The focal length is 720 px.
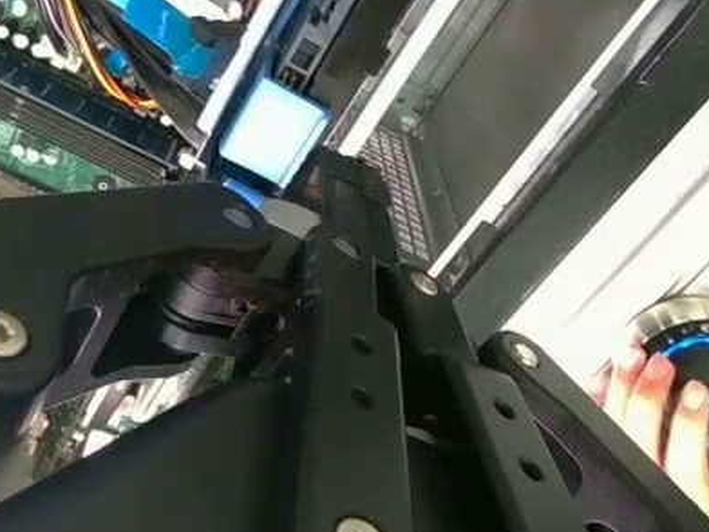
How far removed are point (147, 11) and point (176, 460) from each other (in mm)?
114

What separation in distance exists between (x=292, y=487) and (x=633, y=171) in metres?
0.155

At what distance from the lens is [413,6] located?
18.8 cm

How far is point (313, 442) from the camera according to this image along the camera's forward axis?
7.2 centimetres

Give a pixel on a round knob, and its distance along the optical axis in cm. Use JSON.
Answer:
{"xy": [691, 342], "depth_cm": 42.7}

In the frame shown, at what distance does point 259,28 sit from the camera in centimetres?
19.5

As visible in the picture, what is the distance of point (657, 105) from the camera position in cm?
18.3

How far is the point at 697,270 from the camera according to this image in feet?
1.424

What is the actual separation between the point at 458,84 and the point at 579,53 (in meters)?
0.112

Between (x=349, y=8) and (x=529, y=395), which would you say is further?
(x=349, y=8)

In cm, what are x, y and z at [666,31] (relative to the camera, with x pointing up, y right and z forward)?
(5.7, 7.5, 17.7)

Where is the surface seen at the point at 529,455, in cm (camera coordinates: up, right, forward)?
(-2.3, 2.1, 8.9)

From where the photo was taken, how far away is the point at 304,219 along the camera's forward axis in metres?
0.131

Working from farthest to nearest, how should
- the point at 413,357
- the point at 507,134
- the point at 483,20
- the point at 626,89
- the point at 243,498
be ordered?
1. the point at 483,20
2. the point at 507,134
3. the point at 626,89
4. the point at 413,357
5. the point at 243,498

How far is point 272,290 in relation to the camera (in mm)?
110

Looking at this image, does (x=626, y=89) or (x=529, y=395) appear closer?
(x=529, y=395)

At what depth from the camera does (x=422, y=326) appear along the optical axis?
0.378 feet

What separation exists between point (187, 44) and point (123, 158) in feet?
0.684
